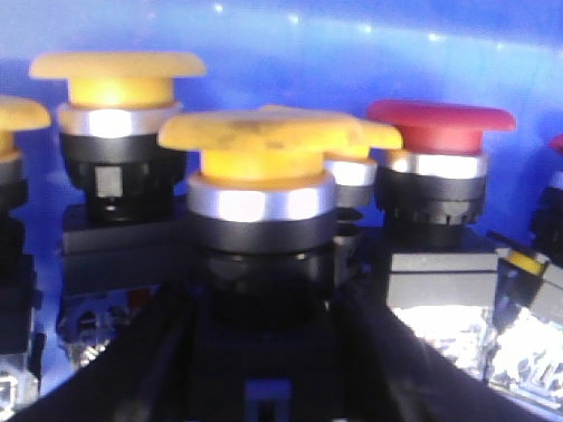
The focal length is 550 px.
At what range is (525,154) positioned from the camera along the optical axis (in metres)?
0.180

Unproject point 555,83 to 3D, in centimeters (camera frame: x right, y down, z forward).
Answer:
(8.5, -4.0, 17.6)

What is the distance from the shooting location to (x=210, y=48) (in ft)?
0.478

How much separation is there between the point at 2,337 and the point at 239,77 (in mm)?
86

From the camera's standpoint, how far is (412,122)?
13.8cm

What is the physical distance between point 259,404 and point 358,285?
0.032 m

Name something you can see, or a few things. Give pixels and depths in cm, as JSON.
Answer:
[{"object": "red button", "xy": [442, 120], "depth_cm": 13.5}, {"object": "yellow mushroom-head button", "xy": [259, 149], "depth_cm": 8.8}]

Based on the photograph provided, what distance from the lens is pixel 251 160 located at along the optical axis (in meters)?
0.093

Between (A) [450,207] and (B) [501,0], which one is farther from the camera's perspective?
(B) [501,0]

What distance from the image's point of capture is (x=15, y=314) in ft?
0.386

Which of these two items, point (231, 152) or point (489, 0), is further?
point (489, 0)

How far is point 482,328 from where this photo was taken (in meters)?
0.154

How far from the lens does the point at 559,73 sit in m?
0.176

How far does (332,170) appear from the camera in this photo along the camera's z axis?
0.135 meters

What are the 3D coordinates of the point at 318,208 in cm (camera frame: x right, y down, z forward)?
(0.7, -0.1, 9.7)

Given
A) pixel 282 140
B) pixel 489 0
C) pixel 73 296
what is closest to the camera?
pixel 282 140

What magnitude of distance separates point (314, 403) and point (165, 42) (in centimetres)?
9.7

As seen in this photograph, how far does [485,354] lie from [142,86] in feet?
0.381
